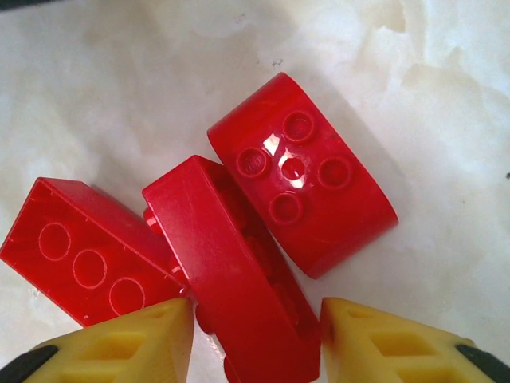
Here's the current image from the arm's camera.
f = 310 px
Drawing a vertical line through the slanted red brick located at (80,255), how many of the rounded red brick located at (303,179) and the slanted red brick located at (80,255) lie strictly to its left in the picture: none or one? none
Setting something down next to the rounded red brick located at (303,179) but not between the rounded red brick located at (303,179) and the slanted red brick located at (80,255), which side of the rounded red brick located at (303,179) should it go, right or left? right
